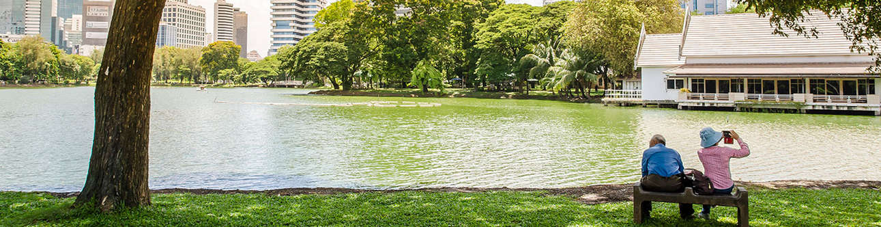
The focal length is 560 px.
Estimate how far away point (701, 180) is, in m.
5.086
